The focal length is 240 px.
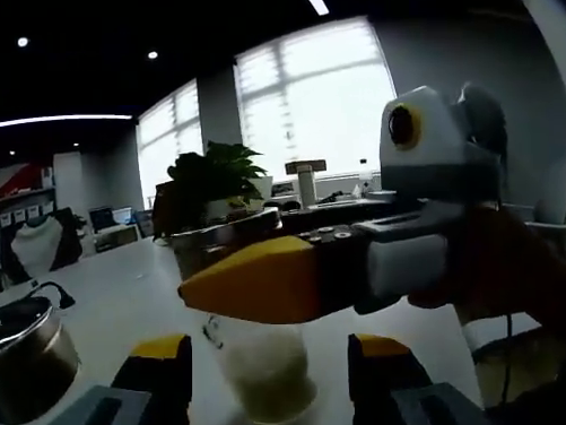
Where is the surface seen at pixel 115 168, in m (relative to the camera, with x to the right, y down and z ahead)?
(-3.452, -0.988, 4.017)

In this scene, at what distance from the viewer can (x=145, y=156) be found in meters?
3.621

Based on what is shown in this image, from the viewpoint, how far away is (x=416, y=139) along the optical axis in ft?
0.371

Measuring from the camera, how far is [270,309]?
0.231ft

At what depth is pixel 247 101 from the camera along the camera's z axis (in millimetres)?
2623

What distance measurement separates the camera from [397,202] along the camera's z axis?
136 mm

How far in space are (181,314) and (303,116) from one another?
2431mm

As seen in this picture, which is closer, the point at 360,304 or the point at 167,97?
the point at 360,304

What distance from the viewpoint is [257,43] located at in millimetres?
2348

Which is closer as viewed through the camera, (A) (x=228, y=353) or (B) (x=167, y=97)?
(A) (x=228, y=353)

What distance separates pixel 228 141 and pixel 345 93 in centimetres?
145.7

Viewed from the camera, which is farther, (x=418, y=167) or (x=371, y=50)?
(x=371, y=50)

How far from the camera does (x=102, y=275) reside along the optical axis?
1.642 ft

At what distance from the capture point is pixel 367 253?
77mm

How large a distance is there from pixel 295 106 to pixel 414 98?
253.6 centimetres

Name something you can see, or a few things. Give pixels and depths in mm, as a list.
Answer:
- bottle (264,375): 95 mm

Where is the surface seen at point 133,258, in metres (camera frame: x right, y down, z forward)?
(-0.499, 0.145, 0.674)

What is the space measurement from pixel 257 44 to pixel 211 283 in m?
3.094
